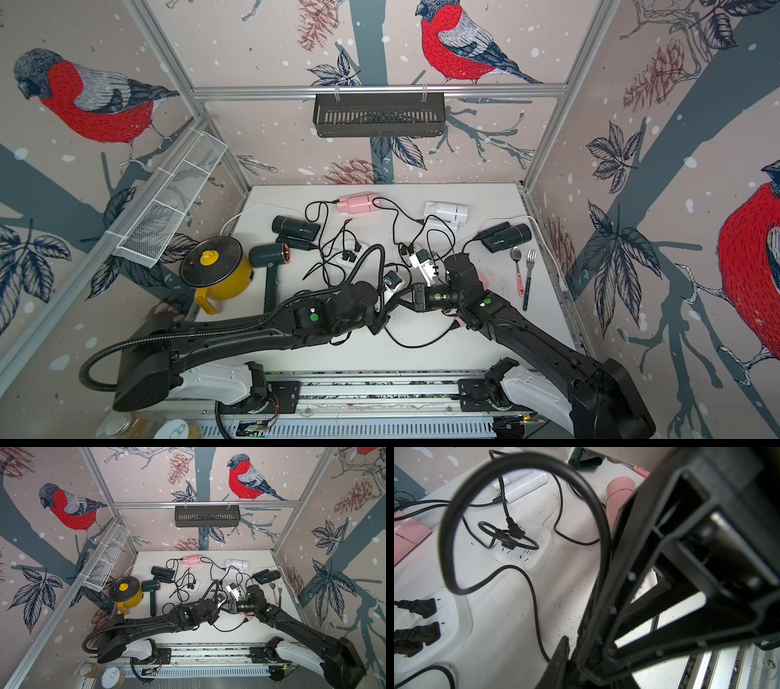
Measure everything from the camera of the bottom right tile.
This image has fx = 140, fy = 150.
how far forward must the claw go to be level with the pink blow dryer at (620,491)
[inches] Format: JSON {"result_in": 9.3}
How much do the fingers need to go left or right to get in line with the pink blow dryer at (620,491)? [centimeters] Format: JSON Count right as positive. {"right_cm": 6.6}
